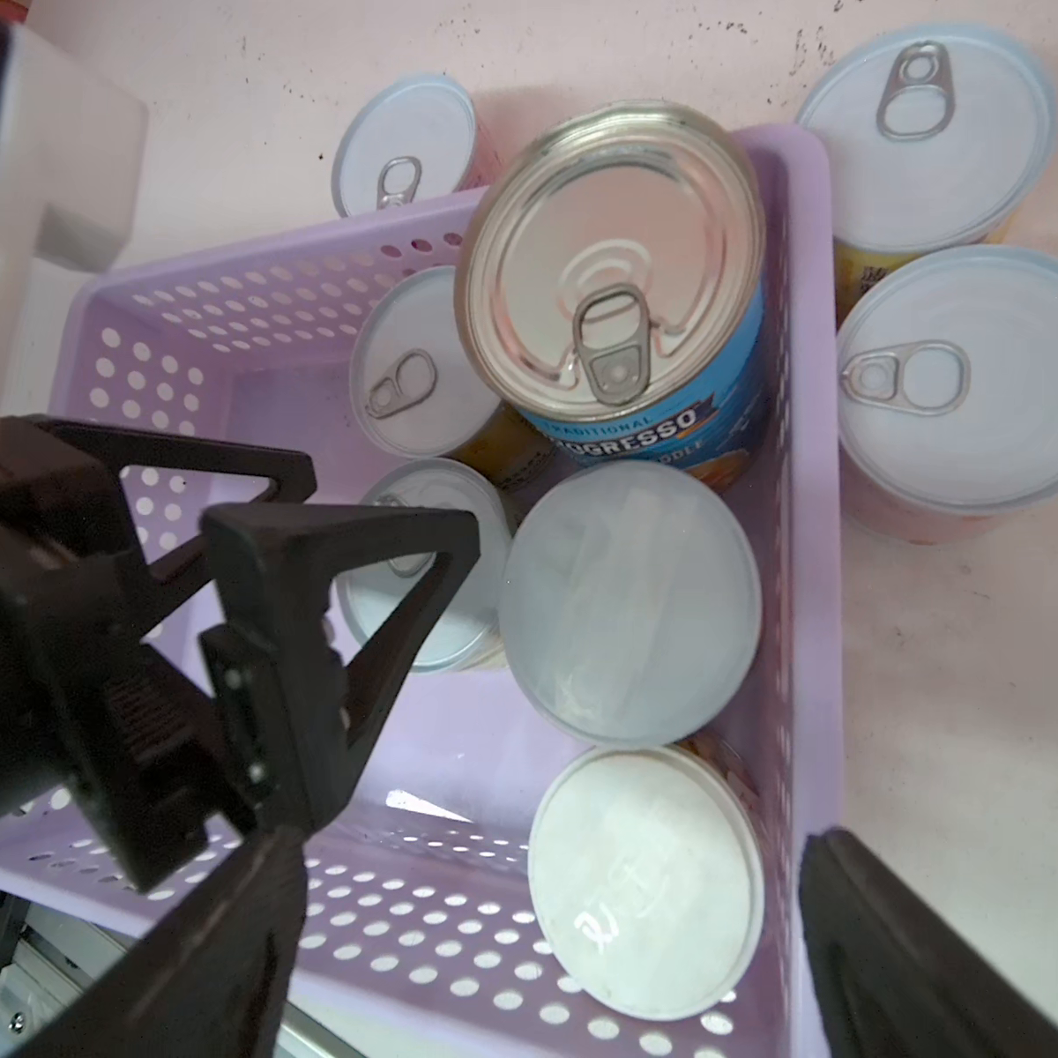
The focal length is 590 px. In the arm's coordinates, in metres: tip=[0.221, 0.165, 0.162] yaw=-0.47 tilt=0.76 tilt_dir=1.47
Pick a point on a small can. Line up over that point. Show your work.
Small can: pixel (617, 233)
Going straight down, the gripper lands at: (656, 786)
Gap right in the picture: about 0.000 m
Gap up in the picture: about 0.140 m
Picture right, in the arm's axes = (cos(yaw), sin(yaw)) = (cos(-0.47), sin(-0.47)) = (0.892, -0.453)
Picture up, in the arm's axes = (-sin(yaw), cos(yaw)) = (0.453, 0.892)
Move = gap right * picture right + gap up * picture up = 0.000 * (0.892, -0.453) + 0.140 * (0.453, 0.892) = (0.063, 0.125) m
Goal = tip + move = (0.221, 0.165) + (0.063, 0.125) = (0.284, 0.290) m
Length of the move = sqrt(0.063^2 + 0.125^2) = 0.140 m
Lined up before moving (within 0.02 m)? 0.140 >= 0.02, so no
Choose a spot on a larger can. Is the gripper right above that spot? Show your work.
Larger can: pixel (928, 115)
Going straight down, the gripper lands at: (656, 786)
Gap right in the picture: about 0.094 m
Gap up in the picture: about 0.193 m
Picture right, in the arm's axes = (cos(yaw), sin(yaw)) = (cos(-0.47), sin(-0.47)) = (0.892, -0.453)
Picture up, in the arm's axes = (-sin(yaw), cos(yaw)) = (0.453, 0.892)
Move = gap right * picture right + gap up * picture up = 0.094 * (0.892, -0.453) + 0.193 * (0.453, 0.892) = (0.171, 0.130) m
Goal = tip + move = (0.221, 0.165) + (0.171, 0.130) = (0.392, 0.295) m
Length of the move = sqrt(0.171^2 + 0.130^2) = 0.215 m
Lined up (within 0.02 m)? 0.215 >= 0.02, so no
